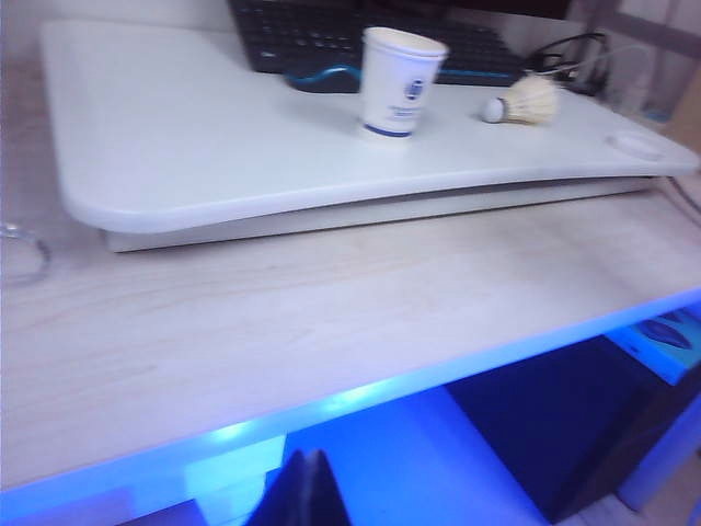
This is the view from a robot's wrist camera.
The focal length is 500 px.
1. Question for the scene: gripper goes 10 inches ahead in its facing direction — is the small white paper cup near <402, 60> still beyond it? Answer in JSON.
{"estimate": true}
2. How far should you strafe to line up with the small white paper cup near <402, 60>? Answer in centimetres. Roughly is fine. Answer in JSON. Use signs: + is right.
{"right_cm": 4}
